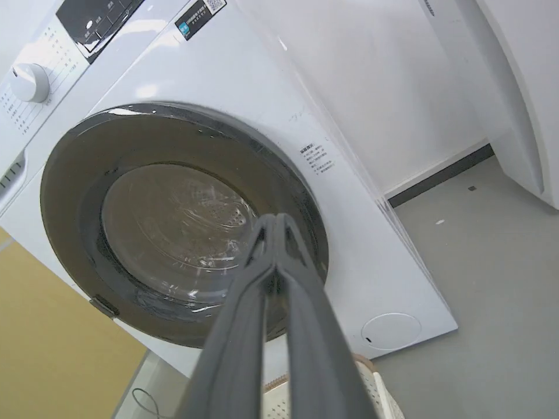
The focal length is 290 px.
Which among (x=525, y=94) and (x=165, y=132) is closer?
(x=165, y=132)

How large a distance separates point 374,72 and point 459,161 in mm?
390

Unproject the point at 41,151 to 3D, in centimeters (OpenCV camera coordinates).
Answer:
(-39.2, -9.6, 45.1)

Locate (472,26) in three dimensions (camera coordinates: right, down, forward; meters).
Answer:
(0.328, -0.311, 0.480)

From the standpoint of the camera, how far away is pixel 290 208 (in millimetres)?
404

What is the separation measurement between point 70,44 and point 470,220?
3.019ft

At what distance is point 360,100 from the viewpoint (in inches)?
33.00

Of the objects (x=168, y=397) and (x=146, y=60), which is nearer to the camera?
(x=146, y=60)

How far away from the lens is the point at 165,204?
511 millimetres

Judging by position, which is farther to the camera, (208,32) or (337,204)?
(337,204)

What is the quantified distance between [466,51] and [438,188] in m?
0.48

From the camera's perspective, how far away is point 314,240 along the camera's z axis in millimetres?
425

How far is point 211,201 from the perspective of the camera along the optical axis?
501mm

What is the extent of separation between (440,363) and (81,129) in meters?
0.73

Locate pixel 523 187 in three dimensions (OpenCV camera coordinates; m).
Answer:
(0.608, -0.055, 0.718)

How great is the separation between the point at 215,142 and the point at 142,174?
6.94 inches

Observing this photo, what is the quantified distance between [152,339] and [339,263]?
46.8 cm

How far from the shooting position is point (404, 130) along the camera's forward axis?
2.844ft

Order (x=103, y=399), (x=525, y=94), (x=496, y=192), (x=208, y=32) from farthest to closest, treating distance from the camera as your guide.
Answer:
(x=103, y=399), (x=496, y=192), (x=525, y=94), (x=208, y=32)

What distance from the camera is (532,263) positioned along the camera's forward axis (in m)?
0.58

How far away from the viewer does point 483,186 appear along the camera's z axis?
2.702ft

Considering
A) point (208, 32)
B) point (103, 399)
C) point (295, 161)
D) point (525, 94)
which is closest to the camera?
point (208, 32)

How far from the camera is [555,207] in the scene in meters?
0.61
